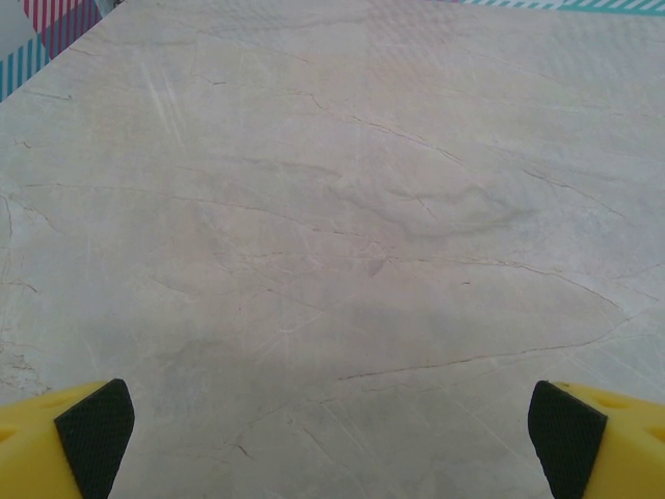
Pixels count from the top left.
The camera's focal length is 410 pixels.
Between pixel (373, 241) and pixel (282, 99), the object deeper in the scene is pixel (282, 99).
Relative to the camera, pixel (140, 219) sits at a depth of 0.199 meters.
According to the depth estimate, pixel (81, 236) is 0.193 meters from the camera.
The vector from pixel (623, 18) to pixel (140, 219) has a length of 0.393 meters.
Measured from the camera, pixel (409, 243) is 0.187 meters away.
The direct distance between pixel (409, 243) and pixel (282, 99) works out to 0.137 meters.
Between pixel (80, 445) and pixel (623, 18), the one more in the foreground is pixel (80, 445).
